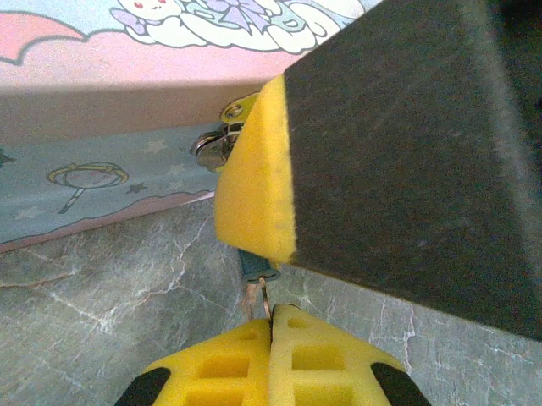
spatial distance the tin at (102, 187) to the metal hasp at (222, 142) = 3.6 centimetres
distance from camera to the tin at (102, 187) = 9.3 centimetres
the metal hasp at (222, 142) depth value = 9.3 centimetres
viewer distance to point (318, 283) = 15.3 centimetres
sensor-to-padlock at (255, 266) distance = 9.1 centimetres
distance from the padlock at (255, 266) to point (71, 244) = 6.8 centimetres
